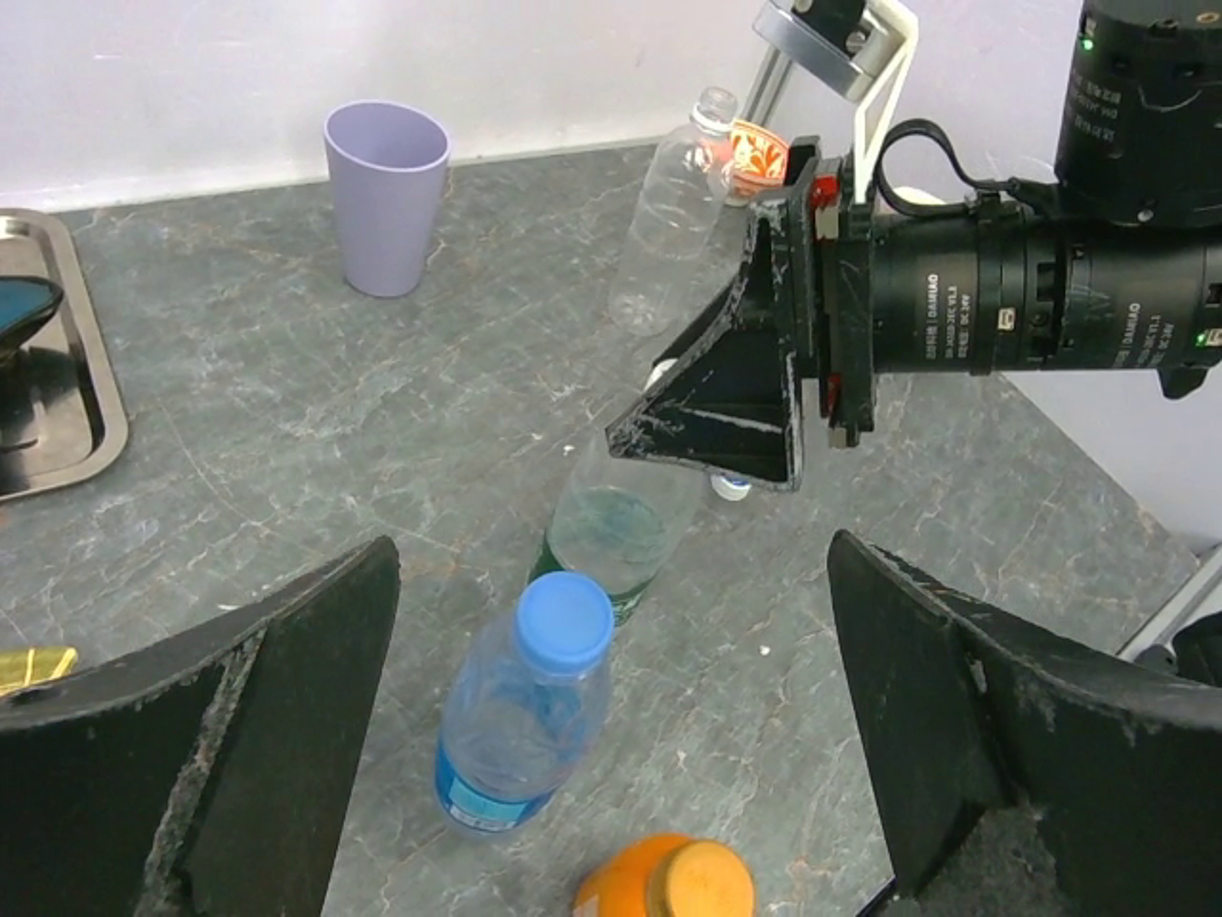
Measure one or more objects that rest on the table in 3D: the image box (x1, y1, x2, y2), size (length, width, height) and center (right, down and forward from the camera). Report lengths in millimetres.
1. blue plastic bottle: [435, 571, 615, 839]; [51, 48, 221]; [-46, 124, 315] mm

